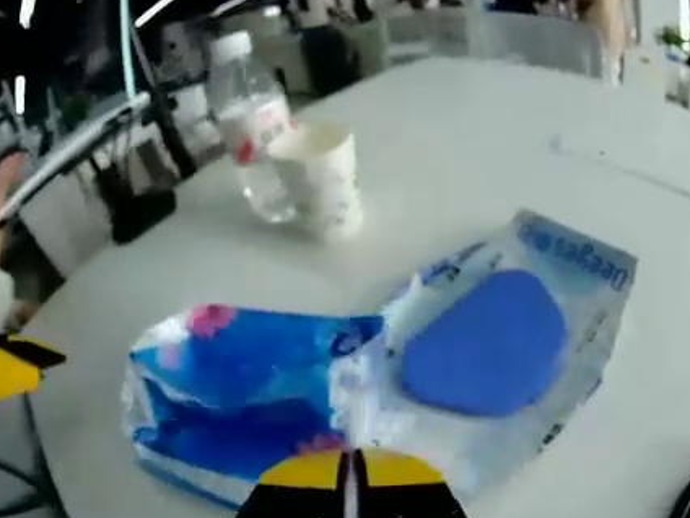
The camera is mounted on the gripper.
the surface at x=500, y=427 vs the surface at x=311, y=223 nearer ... The surface at x=500, y=427.
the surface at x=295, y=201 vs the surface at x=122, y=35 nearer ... The surface at x=295, y=201.
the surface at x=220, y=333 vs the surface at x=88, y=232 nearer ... The surface at x=220, y=333.
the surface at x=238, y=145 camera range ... 26.6 cm.
